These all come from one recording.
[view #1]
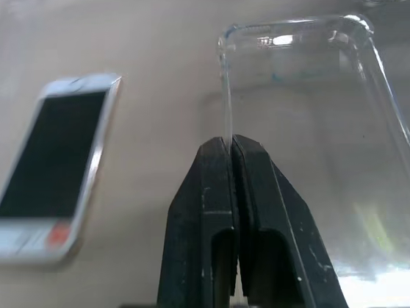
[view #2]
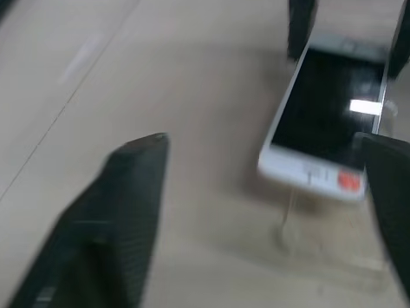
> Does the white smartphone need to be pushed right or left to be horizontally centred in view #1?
right
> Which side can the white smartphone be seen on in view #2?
right
